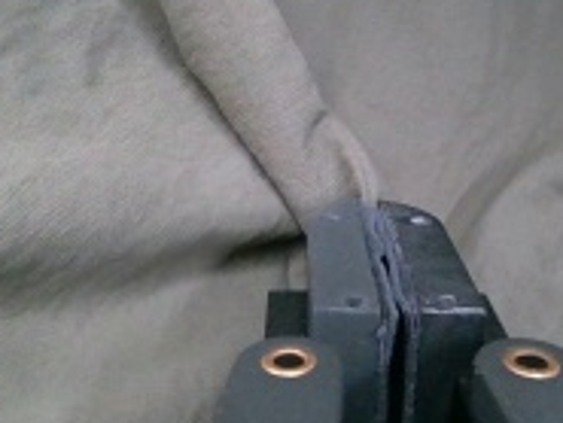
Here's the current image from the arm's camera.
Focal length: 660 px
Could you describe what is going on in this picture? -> A dark gripper with two closed jaws is at the lower right, at the end of a raised fold of greyish-beige cloth. The wrinkled cloth fills the rest of the view, with soft shadows along its folds.
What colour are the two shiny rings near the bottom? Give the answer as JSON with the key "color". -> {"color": "copper"}
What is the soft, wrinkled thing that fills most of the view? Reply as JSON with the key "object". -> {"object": "fabric"}
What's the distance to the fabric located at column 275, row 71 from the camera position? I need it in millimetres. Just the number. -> 134
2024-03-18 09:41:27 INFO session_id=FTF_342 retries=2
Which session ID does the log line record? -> FTF_342
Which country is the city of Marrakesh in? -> Morocco
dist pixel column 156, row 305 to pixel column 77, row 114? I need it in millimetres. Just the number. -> 37
